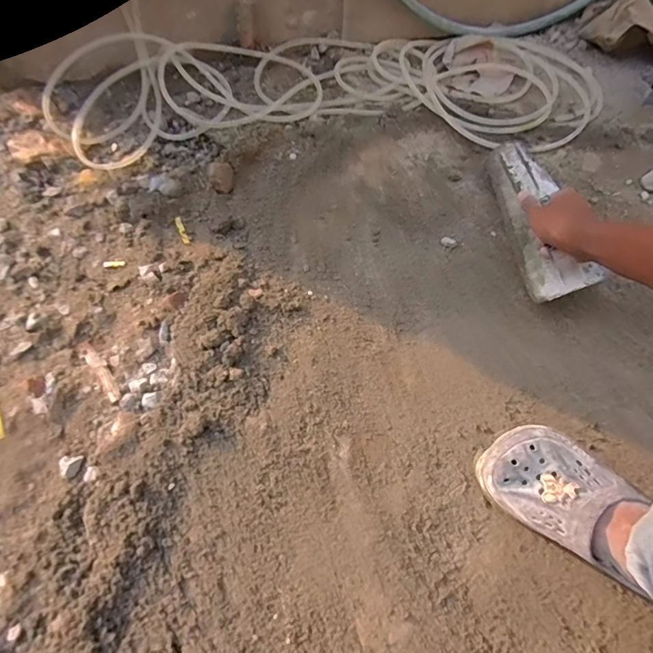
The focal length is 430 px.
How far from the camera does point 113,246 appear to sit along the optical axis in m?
0.705

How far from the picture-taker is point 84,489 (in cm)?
52.7

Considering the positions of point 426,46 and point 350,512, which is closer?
point 350,512

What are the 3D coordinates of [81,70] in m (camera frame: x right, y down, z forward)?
(-0.481, -0.502, 0.855)

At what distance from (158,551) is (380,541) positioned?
0.830ft

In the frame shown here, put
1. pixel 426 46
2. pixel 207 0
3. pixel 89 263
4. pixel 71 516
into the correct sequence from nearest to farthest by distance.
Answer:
pixel 71 516, pixel 89 263, pixel 207 0, pixel 426 46

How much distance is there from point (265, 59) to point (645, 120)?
720 mm

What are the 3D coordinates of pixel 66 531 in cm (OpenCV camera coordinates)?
(-30.5, 24.0, 51.0)

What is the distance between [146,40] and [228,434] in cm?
74.6

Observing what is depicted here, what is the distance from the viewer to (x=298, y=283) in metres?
0.663

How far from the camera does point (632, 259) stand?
1.438ft

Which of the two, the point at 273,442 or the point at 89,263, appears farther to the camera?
the point at 89,263

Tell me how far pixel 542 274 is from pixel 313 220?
1.181 feet

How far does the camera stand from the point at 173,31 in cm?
83.2

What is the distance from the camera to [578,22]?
902 millimetres

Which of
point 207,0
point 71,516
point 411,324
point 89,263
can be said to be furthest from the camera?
point 207,0

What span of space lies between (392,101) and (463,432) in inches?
25.37

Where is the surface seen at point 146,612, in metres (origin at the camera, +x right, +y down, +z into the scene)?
(-0.194, 0.308, 0.467)

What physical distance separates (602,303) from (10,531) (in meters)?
0.837

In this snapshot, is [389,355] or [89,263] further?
[89,263]

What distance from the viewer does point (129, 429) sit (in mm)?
554

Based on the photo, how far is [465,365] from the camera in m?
0.600

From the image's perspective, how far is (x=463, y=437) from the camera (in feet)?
1.827
